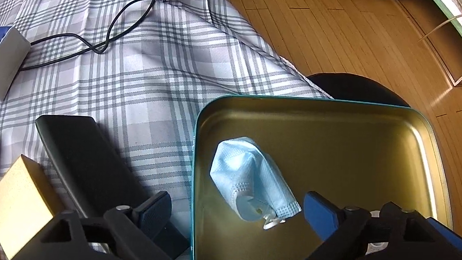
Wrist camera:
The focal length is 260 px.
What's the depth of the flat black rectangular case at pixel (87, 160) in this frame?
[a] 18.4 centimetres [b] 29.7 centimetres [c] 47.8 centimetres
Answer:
[a]
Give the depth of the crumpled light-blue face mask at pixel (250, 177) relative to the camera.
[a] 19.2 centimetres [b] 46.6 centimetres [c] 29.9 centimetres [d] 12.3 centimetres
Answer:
[a]
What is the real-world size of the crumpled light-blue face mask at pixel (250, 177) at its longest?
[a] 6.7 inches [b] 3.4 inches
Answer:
[b]
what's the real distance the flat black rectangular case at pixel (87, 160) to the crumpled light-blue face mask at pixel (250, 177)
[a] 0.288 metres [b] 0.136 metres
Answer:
[b]
